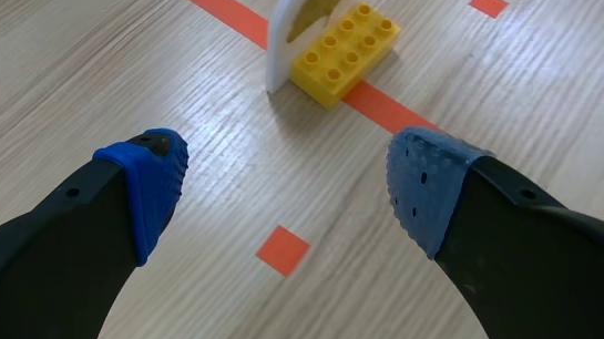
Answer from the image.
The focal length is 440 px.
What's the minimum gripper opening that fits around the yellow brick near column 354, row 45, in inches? 1.3 inches
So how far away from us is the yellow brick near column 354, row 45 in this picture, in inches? 10.1 inches
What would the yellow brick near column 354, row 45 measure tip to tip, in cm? 6.7 centimetres
